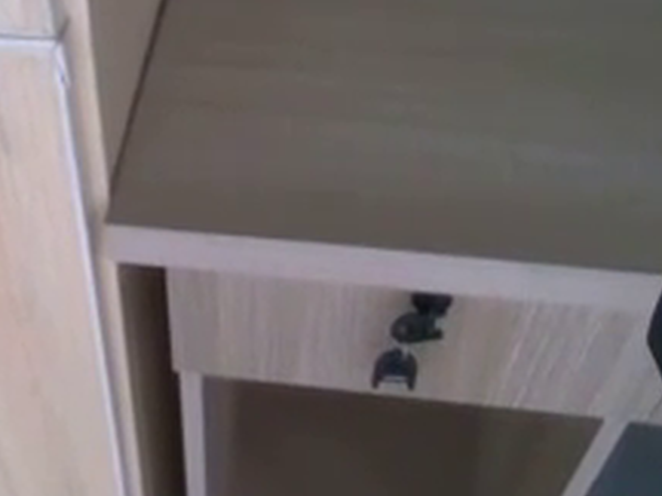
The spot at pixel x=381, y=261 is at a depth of 50.4 centimeters.
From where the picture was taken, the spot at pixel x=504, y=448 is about 94.6 centimeters away.
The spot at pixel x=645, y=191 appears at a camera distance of 54.4 centimeters.
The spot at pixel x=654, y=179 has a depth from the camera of 55.2 centimeters.
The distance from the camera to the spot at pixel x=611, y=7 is 65.0 centimeters.
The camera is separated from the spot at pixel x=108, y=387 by 59.4 centimeters.
